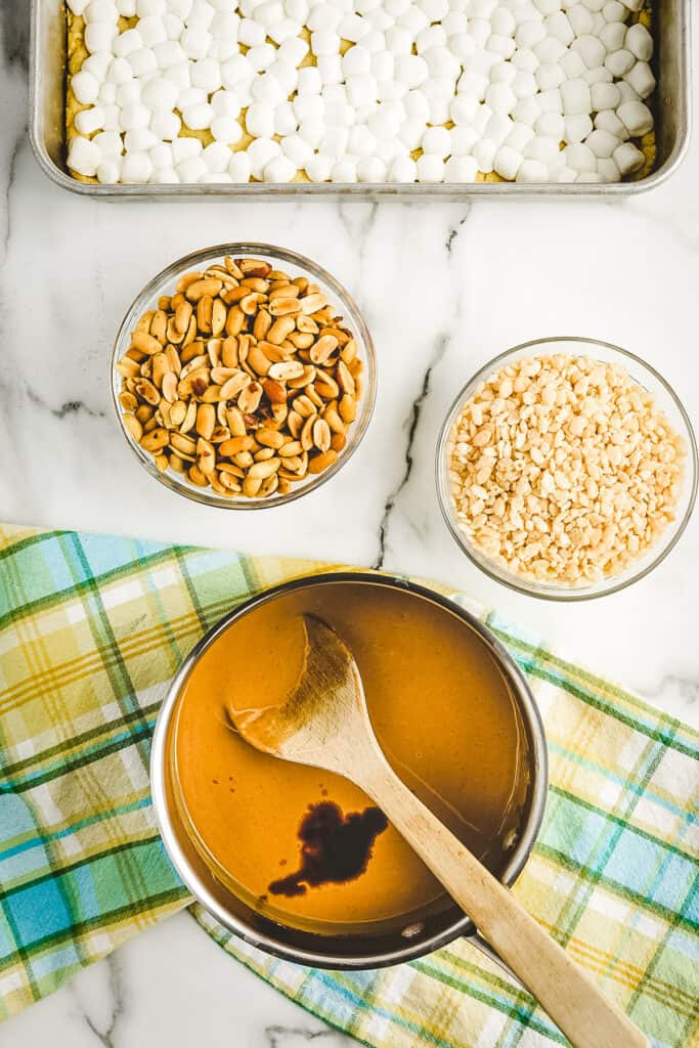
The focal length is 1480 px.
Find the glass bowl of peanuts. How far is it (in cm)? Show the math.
Position in the image: (244, 376)
Opposite edges: (214, 506), (272, 248)
Apparent size = √((272 - 214)² + (506 - 248)²) = 264 px
Actual size ≈ 13.3 cm
Depth = focal length · actual size / apparent size = 1480 · 13.3 / 264 = 74.6 cm
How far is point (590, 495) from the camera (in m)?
0.73
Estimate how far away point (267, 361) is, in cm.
73.9
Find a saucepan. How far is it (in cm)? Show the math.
Position in the image: (358, 935)
Opposite edges: (214, 914), (522, 674)
Apparent size = √((522 - 214)² + (914 - 674)²) = 390 px
Actual size ≈ 18.5 cm
Depth = focal length · actual size / apparent size = 1480 · 18.5 / 390 = 70.2 cm
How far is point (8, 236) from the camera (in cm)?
80.8
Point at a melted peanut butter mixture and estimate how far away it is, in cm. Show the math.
Position in the image: (409, 727)
Opposite edges: (183, 809), (508, 695)
Apparent size = √((508 - 183)² + (809 - 695)²) = 344 px
Actual size ≈ 16.9 cm
Depth = focal length · actual size / apparent size = 1480 · 16.9 / 344 = 72.7 cm
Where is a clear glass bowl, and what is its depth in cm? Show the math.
Position in the image: (295, 270)
Opposite edges: (241, 244), (263, 508)
Apparent size = √((263 - 241)² + (508 - 244)²) = 265 px
Actual size ≈ 13.8 cm
Depth = focal length · actual size / apparent size = 1480 · 13.8 / 265 = 77.1 cm
